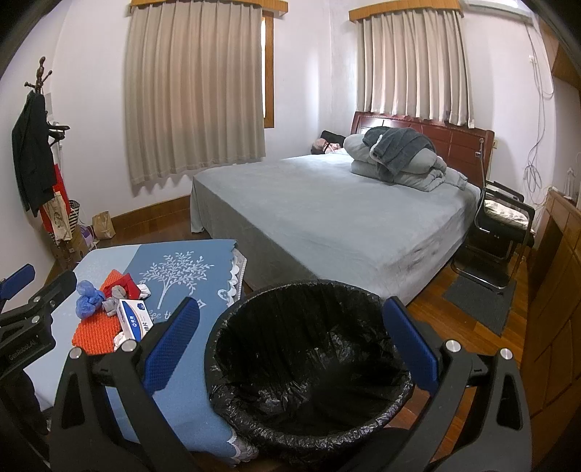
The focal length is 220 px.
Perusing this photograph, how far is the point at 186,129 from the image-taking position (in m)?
1.863

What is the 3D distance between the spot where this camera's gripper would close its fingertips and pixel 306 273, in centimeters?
53.6

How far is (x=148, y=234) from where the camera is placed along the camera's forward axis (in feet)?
5.914

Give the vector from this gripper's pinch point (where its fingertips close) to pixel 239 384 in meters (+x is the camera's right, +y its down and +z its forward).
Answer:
(-0.086, 0.202, 0.170)

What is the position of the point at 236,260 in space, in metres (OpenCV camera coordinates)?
(-0.145, 0.059, 0.573)

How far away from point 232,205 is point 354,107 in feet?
7.881

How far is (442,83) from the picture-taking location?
4.674 ft

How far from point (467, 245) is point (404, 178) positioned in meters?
0.876

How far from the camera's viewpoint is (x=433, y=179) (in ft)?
4.278

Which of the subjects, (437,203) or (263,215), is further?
(437,203)

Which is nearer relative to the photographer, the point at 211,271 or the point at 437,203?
the point at 211,271

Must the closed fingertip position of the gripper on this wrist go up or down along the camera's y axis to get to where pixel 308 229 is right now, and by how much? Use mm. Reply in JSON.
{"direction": "up", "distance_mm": 69}

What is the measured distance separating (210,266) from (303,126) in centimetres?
275.6

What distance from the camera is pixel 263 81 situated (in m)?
2.143

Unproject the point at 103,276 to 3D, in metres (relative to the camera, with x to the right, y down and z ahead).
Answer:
(-0.547, 0.112, 0.464)

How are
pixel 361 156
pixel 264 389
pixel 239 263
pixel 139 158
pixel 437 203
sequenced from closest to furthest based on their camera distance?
pixel 264 389
pixel 239 263
pixel 437 203
pixel 361 156
pixel 139 158

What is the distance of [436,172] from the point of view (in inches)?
52.30

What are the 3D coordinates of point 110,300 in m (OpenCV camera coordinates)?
(-0.361, 0.123, 0.319)

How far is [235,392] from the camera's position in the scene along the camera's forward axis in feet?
0.804

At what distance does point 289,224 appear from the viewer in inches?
33.07

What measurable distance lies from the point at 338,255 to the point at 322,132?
2.804m

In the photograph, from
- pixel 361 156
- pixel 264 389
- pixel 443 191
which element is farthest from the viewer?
pixel 361 156

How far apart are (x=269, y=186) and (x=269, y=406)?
1131mm

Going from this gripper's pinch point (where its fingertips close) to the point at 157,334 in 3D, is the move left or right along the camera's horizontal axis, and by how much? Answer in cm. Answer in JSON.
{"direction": "left", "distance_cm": 6.0}

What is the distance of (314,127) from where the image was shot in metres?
2.864

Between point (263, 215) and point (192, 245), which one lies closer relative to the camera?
point (192, 245)

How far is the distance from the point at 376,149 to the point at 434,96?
1315 millimetres
